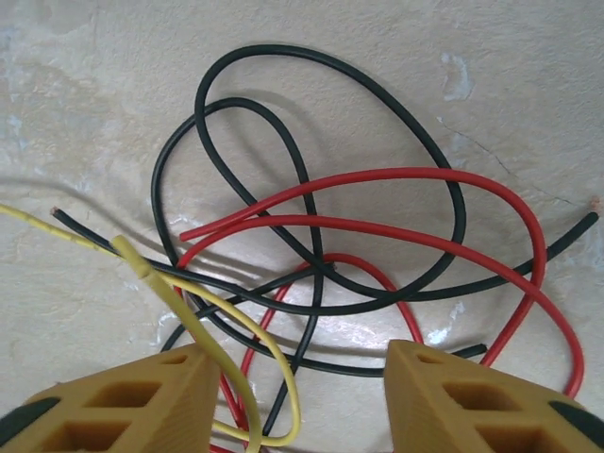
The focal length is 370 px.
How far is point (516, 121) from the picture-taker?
116 mm

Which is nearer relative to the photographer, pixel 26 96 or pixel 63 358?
pixel 26 96

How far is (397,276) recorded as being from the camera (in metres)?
0.133

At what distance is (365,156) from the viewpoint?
12.7 centimetres

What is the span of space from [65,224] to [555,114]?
0.176 m

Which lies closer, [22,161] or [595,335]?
[595,335]

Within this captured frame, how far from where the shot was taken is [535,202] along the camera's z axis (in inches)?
4.70

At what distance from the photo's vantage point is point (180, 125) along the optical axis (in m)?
0.135

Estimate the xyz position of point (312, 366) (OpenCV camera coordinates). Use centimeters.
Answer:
(0.5, 5.4, 14.0)

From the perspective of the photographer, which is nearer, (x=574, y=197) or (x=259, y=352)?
(x=574, y=197)

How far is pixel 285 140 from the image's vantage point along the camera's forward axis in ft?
0.396

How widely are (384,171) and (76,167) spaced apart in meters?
0.122

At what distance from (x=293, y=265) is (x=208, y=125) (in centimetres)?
6.0

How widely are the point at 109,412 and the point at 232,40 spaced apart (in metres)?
0.116

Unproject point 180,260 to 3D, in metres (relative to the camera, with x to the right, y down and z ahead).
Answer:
(-0.044, 0.013, 0.137)

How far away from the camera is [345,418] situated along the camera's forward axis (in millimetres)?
148

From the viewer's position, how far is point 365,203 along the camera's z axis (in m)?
0.130

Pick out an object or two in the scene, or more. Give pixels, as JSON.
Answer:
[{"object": "cables", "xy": [316, 266]}]
